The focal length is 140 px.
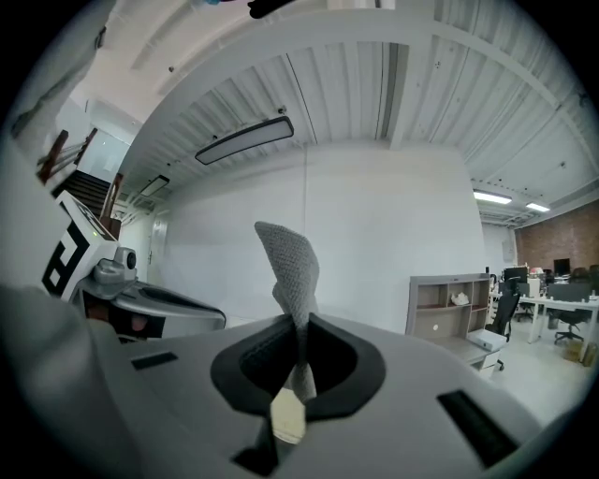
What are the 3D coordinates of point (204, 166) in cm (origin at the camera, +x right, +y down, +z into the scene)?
(-165.7, -131.7, 195.0)

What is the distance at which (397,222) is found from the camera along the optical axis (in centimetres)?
117.5

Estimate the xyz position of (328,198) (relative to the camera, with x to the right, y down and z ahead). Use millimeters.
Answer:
(284, -462, 1416)

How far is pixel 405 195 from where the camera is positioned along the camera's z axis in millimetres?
1184

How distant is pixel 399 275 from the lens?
1098mm

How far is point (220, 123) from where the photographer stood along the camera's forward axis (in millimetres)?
1234

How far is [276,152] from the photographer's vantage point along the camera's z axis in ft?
5.751

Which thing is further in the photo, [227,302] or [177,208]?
[177,208]

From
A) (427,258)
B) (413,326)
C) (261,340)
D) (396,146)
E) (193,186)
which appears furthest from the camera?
(193,186)

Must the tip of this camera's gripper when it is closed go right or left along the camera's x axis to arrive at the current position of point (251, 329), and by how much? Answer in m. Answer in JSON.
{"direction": "left", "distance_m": 0.022}

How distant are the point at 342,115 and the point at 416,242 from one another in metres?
1.510

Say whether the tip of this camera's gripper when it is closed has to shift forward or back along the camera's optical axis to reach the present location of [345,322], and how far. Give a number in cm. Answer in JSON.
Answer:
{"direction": "back", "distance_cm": 2.2}

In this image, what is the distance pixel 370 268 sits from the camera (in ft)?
3.889

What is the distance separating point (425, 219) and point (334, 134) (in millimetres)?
1399

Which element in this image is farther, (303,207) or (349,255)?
(303,207)

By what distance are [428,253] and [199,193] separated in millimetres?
3330

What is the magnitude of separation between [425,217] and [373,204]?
53.2 centimetres

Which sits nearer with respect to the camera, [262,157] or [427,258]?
[427,258]

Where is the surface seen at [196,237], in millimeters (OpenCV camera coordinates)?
(-1689, -96, 1949)

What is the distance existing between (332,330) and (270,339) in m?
0.036

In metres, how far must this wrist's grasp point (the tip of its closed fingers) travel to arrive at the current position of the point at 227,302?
1.849

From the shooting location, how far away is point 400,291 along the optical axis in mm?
1071

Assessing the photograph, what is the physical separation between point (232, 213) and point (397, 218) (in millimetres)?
1941

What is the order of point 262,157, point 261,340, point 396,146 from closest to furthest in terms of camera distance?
point 261,340 < point 396,146 < point 262,157

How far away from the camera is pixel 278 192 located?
5.302ft

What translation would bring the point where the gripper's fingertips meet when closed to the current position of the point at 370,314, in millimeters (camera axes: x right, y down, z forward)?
(619, 589, 1006)

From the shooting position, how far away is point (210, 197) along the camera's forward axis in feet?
6.562
